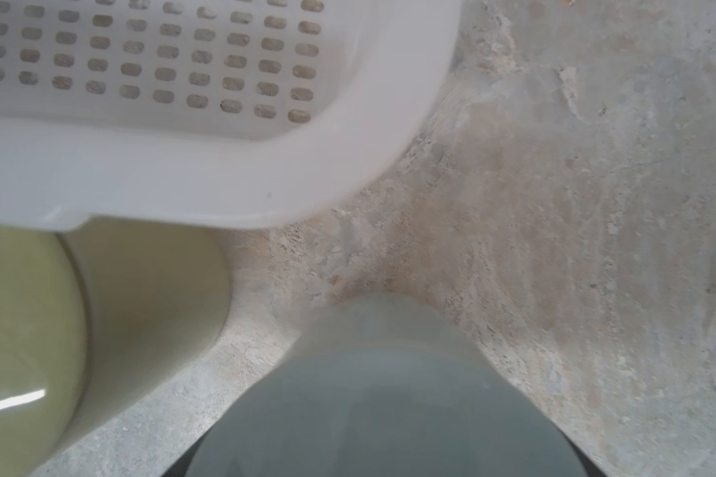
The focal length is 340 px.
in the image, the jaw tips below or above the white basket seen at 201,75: below
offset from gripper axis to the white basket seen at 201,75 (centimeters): left: 9 and up: 8
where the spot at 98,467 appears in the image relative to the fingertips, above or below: below
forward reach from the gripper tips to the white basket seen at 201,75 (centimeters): 11
